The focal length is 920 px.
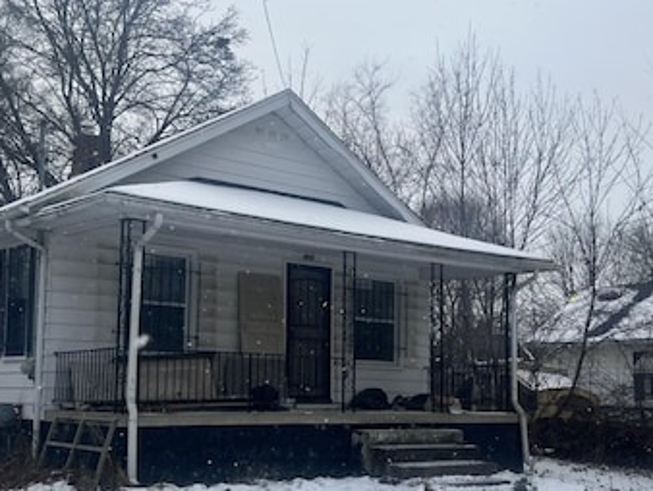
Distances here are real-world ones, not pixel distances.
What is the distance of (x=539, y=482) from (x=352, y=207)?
5654mm

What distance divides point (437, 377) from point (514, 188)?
717 centimetres

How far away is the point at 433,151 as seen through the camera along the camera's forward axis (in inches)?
952

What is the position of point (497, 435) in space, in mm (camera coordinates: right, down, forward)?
(2577, 2869, 13691)

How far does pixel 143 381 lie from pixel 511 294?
6105 mm

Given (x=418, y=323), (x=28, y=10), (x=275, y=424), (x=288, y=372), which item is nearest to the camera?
(x=275, y=424)

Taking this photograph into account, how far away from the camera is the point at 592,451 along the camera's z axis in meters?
16.3

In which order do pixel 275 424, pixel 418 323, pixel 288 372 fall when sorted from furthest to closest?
pixel 418 323 → pixel 288 372 → pixel 275 424

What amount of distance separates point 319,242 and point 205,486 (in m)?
3.32

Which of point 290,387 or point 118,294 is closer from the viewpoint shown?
point 118,294

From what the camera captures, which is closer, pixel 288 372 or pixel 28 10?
pixel 288 372

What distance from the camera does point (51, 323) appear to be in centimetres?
1138

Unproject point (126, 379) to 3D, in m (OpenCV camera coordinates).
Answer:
(-2.24, 1.51, 10.20)

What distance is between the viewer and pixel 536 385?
61.7 feet

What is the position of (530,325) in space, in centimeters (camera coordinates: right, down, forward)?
(552, 218, 2484)

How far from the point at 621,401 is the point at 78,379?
1165 centimetres

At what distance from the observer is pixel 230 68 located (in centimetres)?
2896

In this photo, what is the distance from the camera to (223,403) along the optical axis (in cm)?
1138

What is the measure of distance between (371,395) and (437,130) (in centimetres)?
1235

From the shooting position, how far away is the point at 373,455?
11457mm

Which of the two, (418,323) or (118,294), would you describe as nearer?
(118,294)

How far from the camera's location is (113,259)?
12014mm

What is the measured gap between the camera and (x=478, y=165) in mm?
22700
